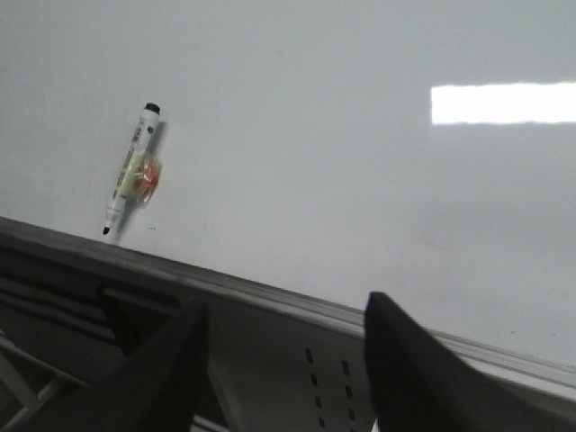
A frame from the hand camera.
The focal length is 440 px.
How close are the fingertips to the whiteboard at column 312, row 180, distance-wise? The whiteboard at column 312, row 180 is 9.7 inches away.
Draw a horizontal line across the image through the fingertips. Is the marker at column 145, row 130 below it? No.
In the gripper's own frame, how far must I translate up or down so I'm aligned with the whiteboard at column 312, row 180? For the arm to point straight at the whiteboard at column 312, row 180, its up/down shift in the gripper's own frame is 1.4 inches down.
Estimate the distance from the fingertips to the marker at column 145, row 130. The fingertips are 13.3 inches from the marker at column 145, row 130.
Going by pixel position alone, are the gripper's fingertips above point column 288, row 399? Yes.
